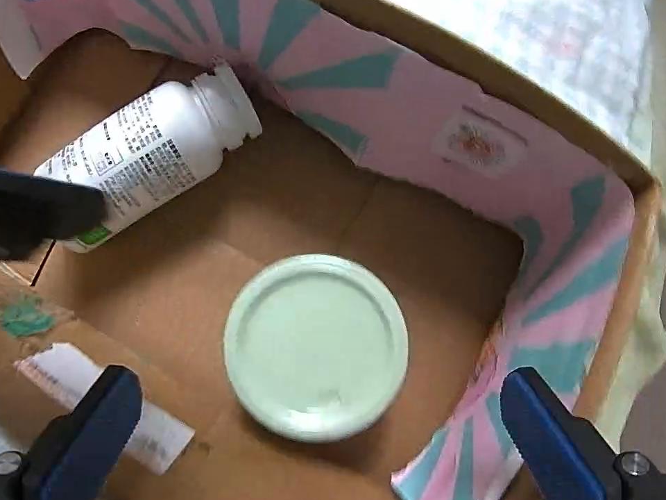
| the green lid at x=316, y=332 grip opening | 67 millimetres. |
